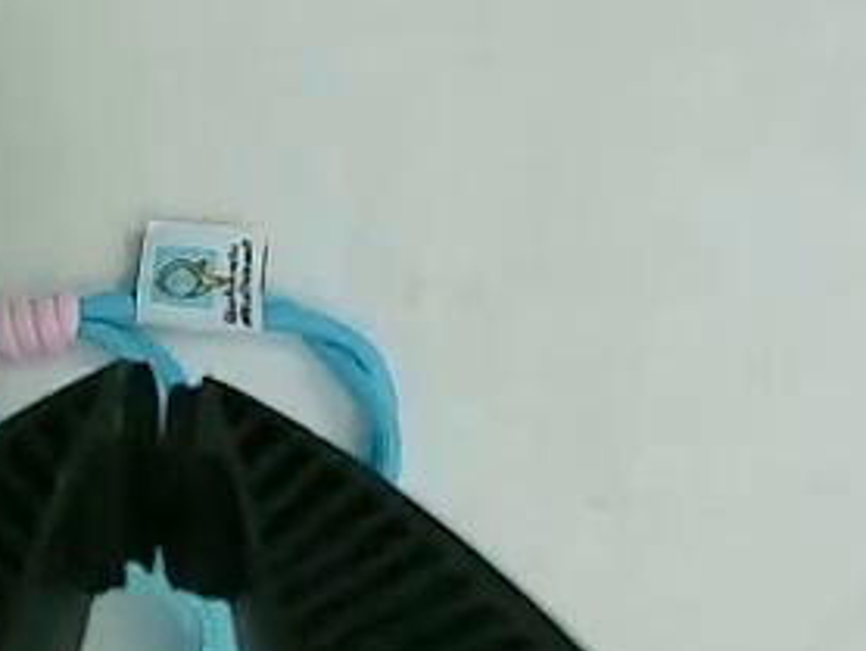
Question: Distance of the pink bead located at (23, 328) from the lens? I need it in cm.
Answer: about 32.4cm

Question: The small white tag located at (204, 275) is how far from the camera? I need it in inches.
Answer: about 12.9in

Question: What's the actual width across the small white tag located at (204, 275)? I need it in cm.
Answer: about 2.9cm

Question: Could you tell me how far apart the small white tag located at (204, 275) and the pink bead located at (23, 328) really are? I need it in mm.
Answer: about 44mm

